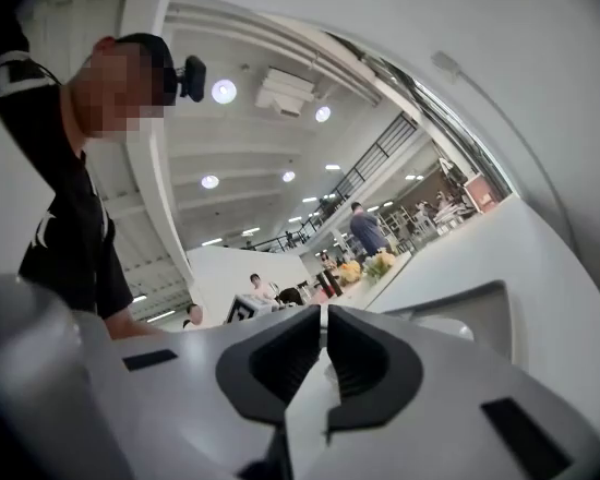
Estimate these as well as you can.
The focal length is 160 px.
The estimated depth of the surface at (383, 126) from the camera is 4.12m.
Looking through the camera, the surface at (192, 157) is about 3.80m away.
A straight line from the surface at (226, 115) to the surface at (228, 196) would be 2.90m long.
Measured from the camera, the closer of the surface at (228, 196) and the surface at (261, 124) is the surface at (261, 124).
